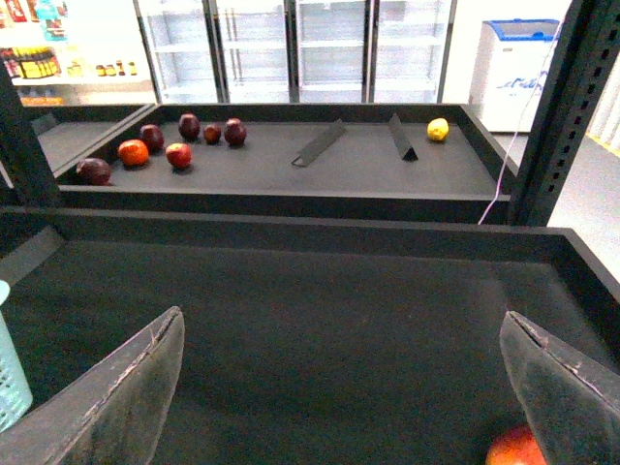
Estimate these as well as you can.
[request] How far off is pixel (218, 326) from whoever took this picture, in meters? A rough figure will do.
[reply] From where the picture was taken, pixel (218, 326) is about 0.63 m away.
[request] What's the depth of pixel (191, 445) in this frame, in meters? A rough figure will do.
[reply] The distance between the lens and pixel (191, 445) is 0.46 m.
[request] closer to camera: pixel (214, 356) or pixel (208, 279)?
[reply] Comparing how far pixel (214, 356) and pixel (208, 279) are from the camera, the nearer is pixel (214, 356).
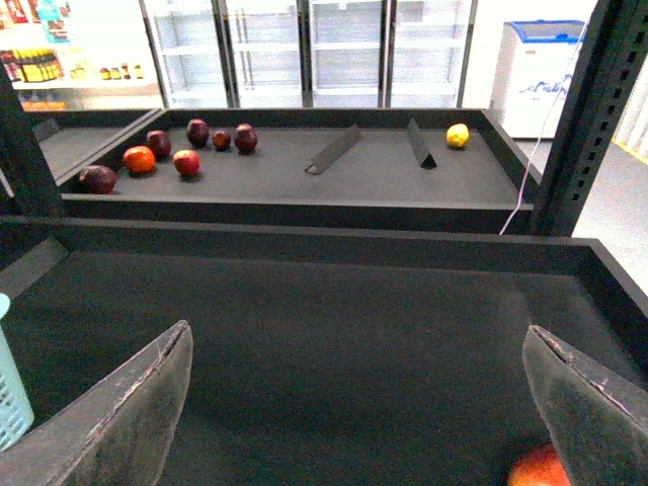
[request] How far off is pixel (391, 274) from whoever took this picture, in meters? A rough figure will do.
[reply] From where the picture was taken, pixel (391, 274) is about 0.75 m away.
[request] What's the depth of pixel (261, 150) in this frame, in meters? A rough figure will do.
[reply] The distance between the lens and pixel (261, 150) is 1.32 m.
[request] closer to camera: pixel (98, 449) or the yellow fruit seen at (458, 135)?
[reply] Comparing how far pixel (98, 449) and the yellow fruit seen at (458, 135) are from the camera, the nearer is pixel (98, 449).
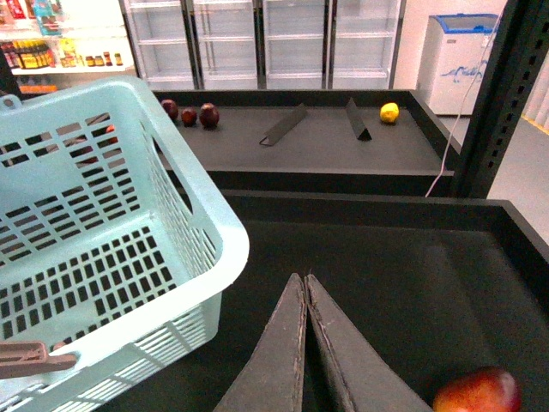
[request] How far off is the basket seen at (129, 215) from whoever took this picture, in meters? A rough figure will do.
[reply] From where the picture was taken, the basket seen at (129, 215) is about 0.47 m away.
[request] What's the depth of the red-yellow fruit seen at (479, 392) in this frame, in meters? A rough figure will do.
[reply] The distance between the lens and the red-yellow fruit seen at (479, 392) is 0.40 m.
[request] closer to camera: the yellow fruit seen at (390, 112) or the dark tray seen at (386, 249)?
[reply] Comparing how far the yellow fruit seen at (390, 112) and the dark tray seen at (386, 249) are from the camera, the nearer is the dark tray.
